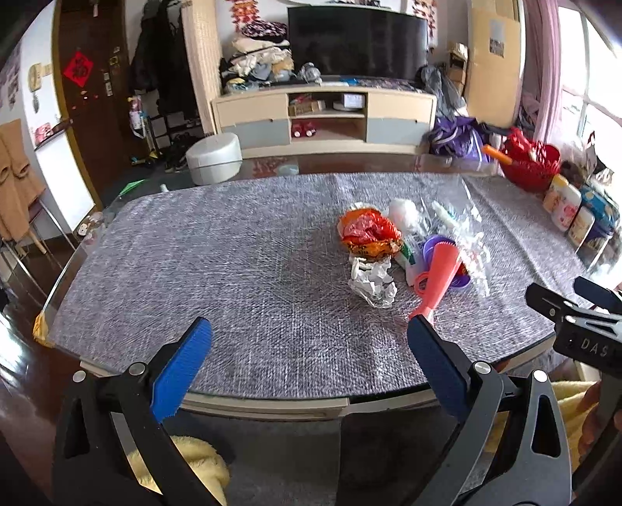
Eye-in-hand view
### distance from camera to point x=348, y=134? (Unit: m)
Point x=348, y=134 has a depth from the camera of 1.551 m.

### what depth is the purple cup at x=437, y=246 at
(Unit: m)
The depth of the purple cup at x=437, y=246 is 0.242 m.

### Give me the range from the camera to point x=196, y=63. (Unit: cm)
The depth of point x=196, y=63 is 99.5 cm.

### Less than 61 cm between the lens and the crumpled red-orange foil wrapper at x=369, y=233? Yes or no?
Yes.

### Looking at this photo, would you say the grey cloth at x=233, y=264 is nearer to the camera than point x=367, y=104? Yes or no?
Yes.

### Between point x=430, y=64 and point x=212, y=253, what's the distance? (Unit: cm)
The straight-line distance between point x=430, y=64 and point x=212, y=253 is 213.4 cm.

